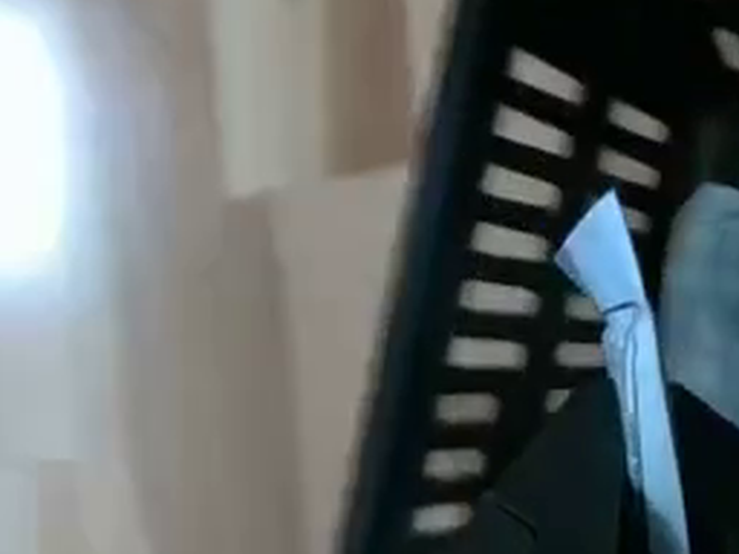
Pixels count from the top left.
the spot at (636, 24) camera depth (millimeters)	116
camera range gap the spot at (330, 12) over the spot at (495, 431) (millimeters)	59
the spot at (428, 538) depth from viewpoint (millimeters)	114
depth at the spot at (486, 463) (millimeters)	120
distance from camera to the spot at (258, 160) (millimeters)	187
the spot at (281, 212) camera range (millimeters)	183
